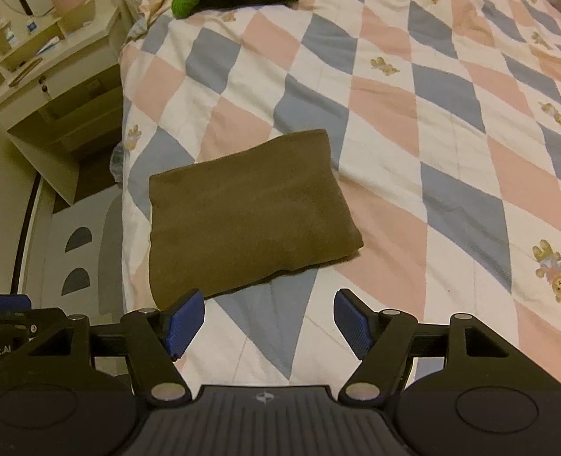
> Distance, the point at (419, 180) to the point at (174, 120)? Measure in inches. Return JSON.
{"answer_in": 17.0}
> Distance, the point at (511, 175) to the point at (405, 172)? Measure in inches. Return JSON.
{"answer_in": 6.7}
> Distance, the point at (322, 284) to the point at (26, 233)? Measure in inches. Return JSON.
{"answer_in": 54.7}
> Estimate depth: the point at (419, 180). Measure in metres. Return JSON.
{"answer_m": 0.407}
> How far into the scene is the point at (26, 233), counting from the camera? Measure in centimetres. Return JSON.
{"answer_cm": 111.9}
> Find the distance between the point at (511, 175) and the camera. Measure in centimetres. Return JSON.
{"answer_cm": 38.2}
